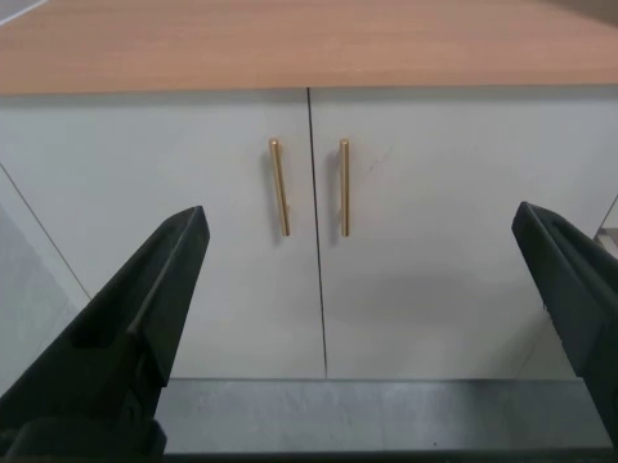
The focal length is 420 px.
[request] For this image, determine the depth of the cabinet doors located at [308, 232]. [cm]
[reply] Approximately 63.4 cm.
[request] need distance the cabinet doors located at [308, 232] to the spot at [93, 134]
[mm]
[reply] They're about 304 mm apart.
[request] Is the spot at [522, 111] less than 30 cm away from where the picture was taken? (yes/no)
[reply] no
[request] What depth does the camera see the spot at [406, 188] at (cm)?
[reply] It's roughly 56.8 cm from the lens.
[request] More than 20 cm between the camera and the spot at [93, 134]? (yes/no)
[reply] yes
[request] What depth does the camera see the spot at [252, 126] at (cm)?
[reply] Around 51.2 cm.
